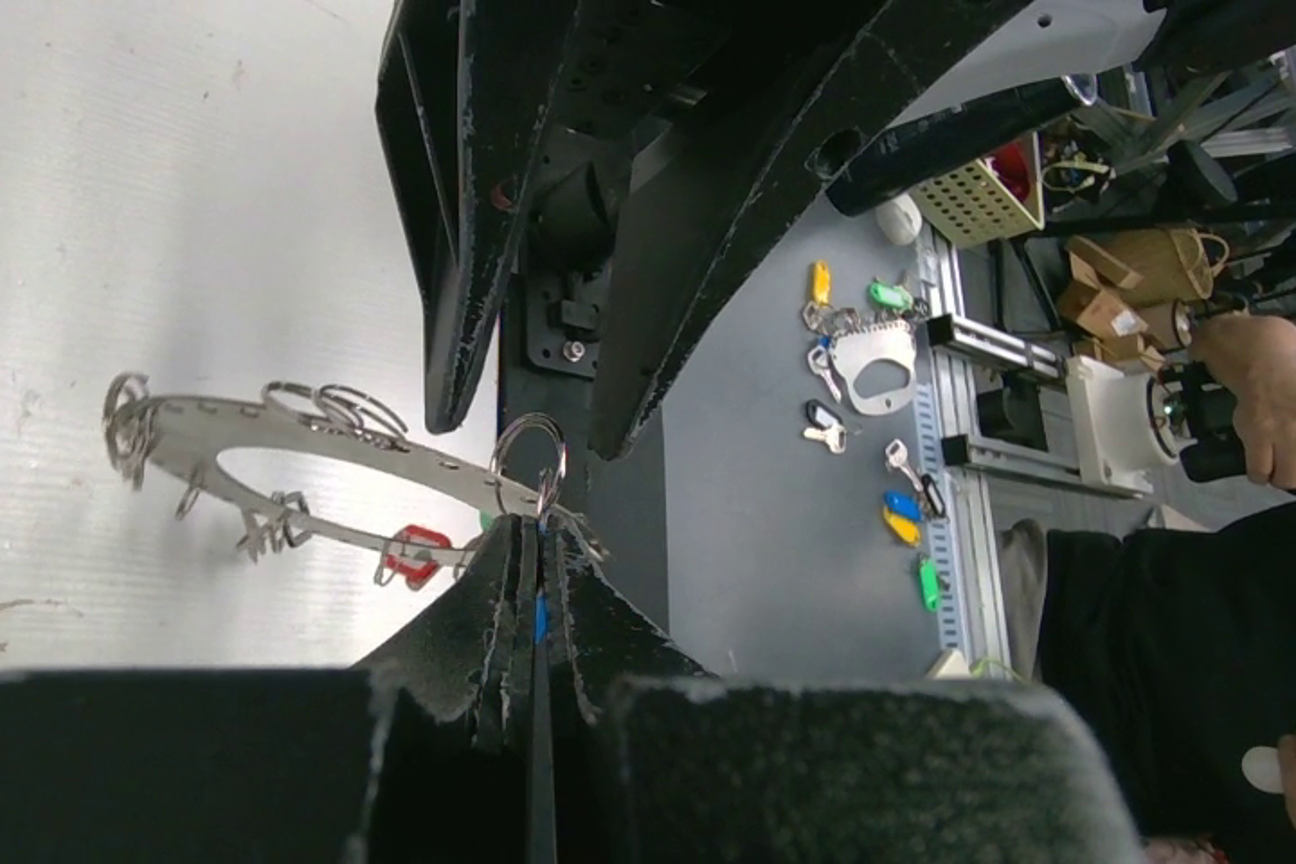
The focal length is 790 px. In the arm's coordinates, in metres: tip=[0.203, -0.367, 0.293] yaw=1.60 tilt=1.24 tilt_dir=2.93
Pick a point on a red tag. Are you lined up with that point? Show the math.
Red tag: at (414, 571)
Going straight down, the gripper lands at: (219, 612)
Gap right in the picture ≈ 0.094 m
Gap up in the picture ≈ 0.025 m
Picture right, in the arm's axes = (cos(yaw), sin(yaw)) = (cos(1.60), sin(1.60)) = (-0.029, 1.000)
Picture up, in the arm's axes = (-sin(yaw), cos(yaw)) = (-1.000, -0.029)
Move = gap right × picture right + gap up × picture up = 0.094 × (-0.029, 1.000) + 0.025 × (-1.000, -0.029) = (-0.028, 0.093) m
Target = tip + move = (0.203, -0.367) + (-0.028, 0.093) = (0.175, -0.274) m
Length of the move = √((-0.028)² + 0.093²) = 0.097 m
Lined up (within 0.02 m)? 0.097 ≥ 0.02, so no
